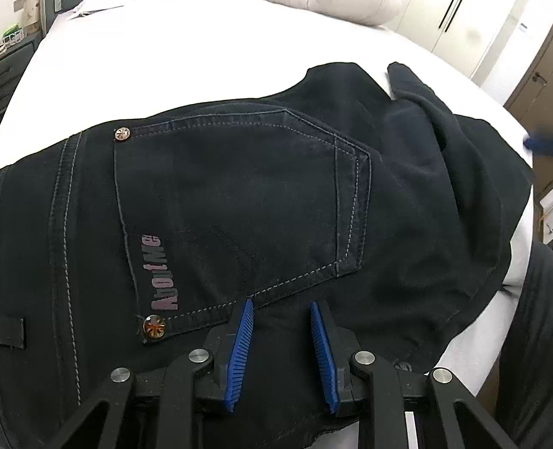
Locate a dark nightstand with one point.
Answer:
(1,77)

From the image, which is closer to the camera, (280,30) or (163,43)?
(163,43)

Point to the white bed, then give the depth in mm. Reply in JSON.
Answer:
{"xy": [212, 45], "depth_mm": 411}

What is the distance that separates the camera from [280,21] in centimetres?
62.2

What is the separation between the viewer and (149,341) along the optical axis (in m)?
0.098

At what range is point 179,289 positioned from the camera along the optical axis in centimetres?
11.1

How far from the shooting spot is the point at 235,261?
122mm

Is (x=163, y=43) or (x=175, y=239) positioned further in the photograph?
(x=163, y=43)

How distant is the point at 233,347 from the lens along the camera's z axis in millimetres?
78

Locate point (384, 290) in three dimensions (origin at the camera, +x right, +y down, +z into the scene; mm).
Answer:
(60, 36, 133)

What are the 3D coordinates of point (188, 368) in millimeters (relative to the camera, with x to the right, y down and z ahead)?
(-26, 41, 64)

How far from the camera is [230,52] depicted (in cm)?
39.5

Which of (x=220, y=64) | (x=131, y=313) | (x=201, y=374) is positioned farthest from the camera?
(x=220, y=64)

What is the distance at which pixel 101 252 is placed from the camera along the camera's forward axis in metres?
0.106

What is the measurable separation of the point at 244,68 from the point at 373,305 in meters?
0.389

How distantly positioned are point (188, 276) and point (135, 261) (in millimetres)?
27

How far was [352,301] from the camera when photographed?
128 mm

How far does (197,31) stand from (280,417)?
2.208ft
